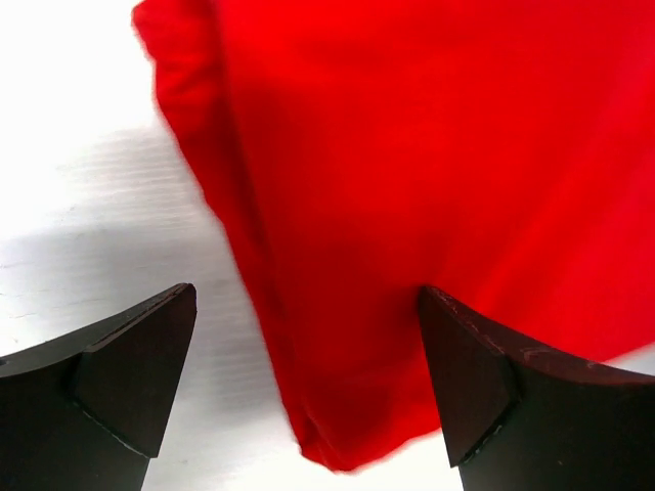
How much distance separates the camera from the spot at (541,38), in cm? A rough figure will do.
13 centimetres
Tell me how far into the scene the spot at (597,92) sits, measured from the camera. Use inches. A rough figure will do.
6 inches
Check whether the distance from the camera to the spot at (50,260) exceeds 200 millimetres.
No
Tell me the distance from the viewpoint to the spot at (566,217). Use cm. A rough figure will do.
16 centimetres
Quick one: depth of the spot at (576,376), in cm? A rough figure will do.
7 centimetres
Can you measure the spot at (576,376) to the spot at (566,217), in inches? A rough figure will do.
5 inches
